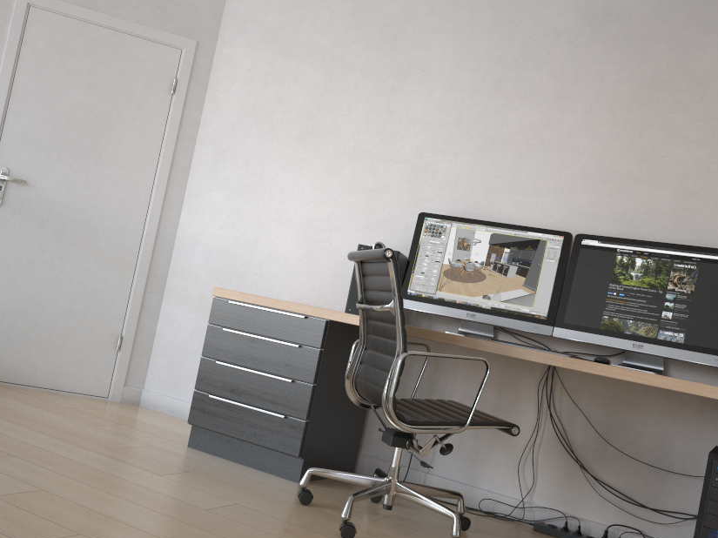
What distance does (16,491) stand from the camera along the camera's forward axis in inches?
94.2

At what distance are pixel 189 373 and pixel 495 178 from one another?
200cm

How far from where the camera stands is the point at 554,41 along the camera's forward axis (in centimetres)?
361

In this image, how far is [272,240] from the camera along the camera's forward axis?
4.18 m

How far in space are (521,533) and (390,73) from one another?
7.60 ft

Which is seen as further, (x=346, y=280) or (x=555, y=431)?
(x=346, y=280)

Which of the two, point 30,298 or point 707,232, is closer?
point 707,232

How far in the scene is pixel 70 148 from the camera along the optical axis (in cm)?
434

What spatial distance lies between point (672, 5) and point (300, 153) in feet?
6.34

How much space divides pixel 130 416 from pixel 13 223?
4.12 feet

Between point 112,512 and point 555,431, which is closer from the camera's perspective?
point 112,512

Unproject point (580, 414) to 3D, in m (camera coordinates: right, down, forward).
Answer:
(0.95, 0.63, 3.30)

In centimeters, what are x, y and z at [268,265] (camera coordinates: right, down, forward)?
(-49, -2, 417)

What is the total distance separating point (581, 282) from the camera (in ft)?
10.7

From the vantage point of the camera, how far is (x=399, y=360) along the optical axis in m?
2.58

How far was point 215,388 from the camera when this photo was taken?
3477mm

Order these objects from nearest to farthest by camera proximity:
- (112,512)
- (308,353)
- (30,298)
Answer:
(112,512), (308,353), (30,298)

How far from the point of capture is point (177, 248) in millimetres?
4486

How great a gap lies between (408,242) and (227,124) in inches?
54.2

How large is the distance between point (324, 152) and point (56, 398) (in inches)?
76.6

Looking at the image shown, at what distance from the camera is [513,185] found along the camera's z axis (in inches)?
142

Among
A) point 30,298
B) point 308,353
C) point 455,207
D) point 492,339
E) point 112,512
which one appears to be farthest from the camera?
point 30,298

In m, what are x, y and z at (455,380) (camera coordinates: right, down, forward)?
(0.45, 0.52, 3.58)
